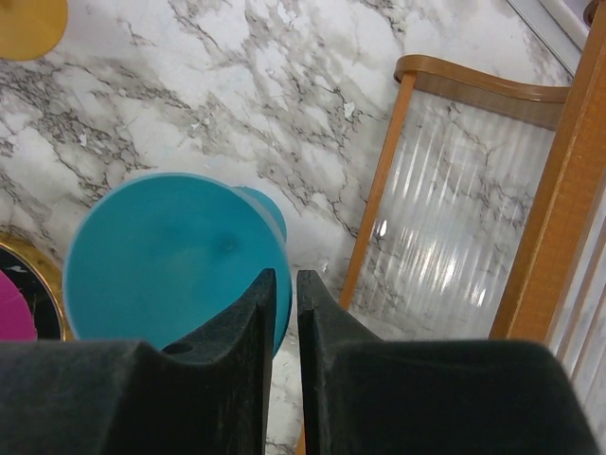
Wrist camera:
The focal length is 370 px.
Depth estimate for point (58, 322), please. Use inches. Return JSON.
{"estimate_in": 11.0}
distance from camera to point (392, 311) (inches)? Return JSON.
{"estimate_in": 12.1}
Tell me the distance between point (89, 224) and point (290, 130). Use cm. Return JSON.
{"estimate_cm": 18.9}
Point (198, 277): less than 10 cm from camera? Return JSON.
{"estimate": false}
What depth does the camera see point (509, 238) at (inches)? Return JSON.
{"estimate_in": 12.0}
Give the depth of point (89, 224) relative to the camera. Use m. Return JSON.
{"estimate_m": 0.127}
